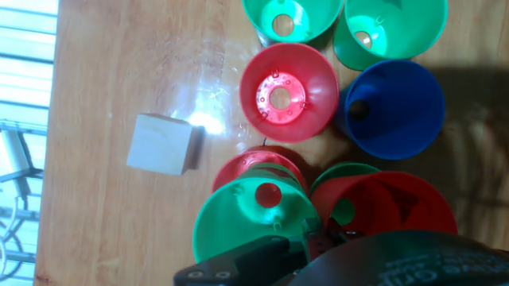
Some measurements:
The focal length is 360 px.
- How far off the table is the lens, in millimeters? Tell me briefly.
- The camera is 369 mm above the table.
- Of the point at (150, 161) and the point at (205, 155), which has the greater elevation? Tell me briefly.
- The one that's higher is the point at (150, 161).
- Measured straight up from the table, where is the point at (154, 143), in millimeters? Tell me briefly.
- The point at (154, 143) is 52 mm above the table.
